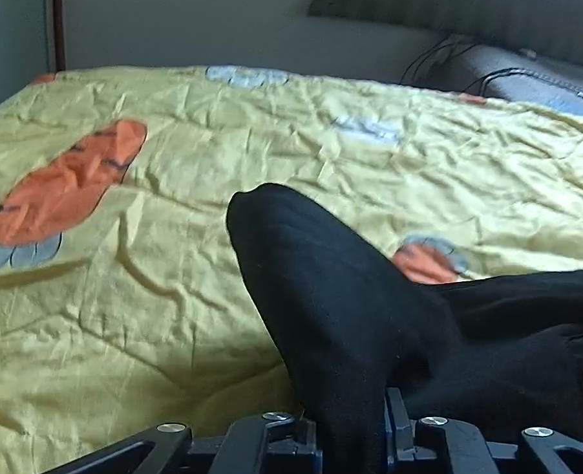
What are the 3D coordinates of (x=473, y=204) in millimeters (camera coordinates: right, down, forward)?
(145, -28, 368)

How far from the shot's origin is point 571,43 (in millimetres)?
1178

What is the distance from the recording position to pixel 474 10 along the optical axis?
1159 mm

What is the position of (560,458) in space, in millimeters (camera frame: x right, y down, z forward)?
(50, 41, 73)

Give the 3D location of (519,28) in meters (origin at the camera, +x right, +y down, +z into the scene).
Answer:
(0.622, -0.614, 1.172)

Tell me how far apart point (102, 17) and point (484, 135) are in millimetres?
1166

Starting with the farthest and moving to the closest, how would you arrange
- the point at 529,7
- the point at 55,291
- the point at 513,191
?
the point at 529,7 > the point at 513,191 > the point at 55,291

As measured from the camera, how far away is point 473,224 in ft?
1.130

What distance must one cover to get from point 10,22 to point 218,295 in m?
1.130

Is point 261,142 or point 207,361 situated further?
point 261,142

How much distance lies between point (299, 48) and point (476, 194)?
1.026 m

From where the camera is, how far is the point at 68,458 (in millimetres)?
171

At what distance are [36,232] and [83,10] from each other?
1.203m

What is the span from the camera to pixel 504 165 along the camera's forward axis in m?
0.435

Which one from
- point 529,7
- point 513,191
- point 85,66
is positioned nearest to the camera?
point 513,191

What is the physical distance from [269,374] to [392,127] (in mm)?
343

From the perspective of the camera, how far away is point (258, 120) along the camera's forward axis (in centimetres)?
47.2

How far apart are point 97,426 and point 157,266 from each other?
4.27 inches

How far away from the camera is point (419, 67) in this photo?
1.238 m

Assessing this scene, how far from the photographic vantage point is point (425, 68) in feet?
3.967

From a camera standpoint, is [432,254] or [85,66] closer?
[432,254]

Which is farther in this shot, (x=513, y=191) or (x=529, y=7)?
(x=529, y=7)

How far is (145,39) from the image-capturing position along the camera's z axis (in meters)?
1.258
